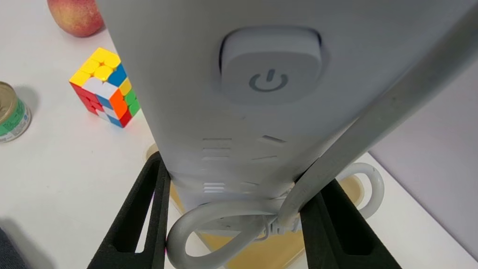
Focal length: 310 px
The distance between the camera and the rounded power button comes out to 5.6 cm.
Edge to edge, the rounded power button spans 1.9 cm.
